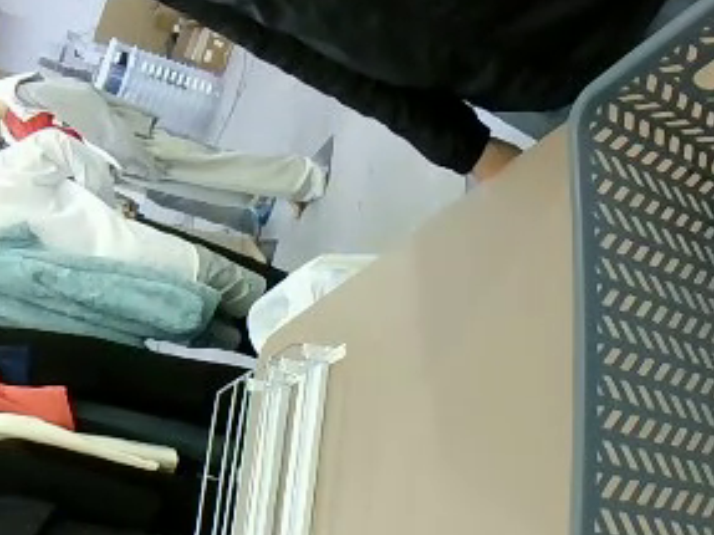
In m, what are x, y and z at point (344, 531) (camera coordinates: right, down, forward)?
(-0.012, 0.286, 0.951)

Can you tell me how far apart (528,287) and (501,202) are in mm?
118

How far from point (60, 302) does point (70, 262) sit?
7.8 cm

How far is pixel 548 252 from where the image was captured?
76.0cm

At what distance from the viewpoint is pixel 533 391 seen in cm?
71.6

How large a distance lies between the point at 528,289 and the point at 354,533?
33.8 cm

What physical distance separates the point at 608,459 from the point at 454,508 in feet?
1.122

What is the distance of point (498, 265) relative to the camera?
0.829m

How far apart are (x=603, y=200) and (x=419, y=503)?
413 millimetres

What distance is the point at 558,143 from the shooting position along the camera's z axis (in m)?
0.795

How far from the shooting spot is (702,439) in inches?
19.36

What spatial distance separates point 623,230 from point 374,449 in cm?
50.0

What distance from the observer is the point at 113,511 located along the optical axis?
152.5cm

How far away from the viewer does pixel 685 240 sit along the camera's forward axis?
1.784ft

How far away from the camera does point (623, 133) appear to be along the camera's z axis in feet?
1.764

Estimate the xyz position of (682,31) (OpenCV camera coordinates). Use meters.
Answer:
(0.178, -0.132, 0.462)

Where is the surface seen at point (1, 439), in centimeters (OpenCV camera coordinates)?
(-59.3, 27.8, 140.2)

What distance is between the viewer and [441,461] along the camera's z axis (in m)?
0.811
